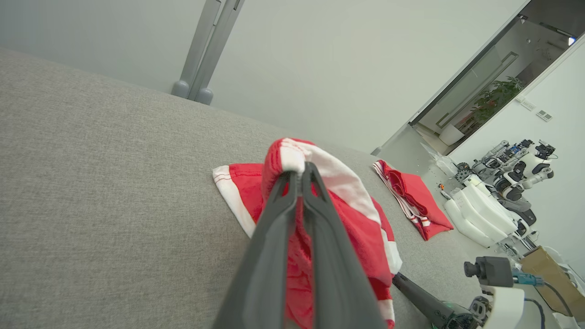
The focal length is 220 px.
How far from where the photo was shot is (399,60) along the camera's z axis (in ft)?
2.727

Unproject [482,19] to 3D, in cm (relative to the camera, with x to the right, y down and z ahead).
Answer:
(73.9, -53.4, 82.5)

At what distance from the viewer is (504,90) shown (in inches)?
147.38

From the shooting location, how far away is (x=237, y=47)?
0.607 meters

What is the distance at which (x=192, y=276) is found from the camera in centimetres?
17.3

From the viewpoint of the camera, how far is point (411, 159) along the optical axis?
258.0 cm

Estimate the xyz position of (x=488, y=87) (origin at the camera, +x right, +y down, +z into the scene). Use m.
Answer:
(3.597, -1.280, 3.951)

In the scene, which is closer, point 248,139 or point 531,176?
point 248,139

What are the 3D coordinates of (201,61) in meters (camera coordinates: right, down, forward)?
(-0.246, -0.261, 0.600)

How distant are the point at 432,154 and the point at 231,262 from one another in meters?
3.812

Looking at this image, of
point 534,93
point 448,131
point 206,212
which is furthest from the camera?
point 448,131

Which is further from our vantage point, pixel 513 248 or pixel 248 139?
pixel 513 248

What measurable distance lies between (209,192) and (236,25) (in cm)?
50.5

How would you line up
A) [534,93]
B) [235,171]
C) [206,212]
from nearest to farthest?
1. [206,212]
2. [235,171]
3. [534,93]

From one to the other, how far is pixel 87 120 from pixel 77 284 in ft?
0.536

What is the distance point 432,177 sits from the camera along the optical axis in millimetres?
2410

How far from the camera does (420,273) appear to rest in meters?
0.352

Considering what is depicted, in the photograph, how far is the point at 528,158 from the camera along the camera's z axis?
2036mm

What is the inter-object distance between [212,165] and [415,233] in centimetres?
40.0

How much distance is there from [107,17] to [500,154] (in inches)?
155.96

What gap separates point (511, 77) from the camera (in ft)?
12.034

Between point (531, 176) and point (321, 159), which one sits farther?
point (531, 176)

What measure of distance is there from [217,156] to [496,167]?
364.8 centimetres
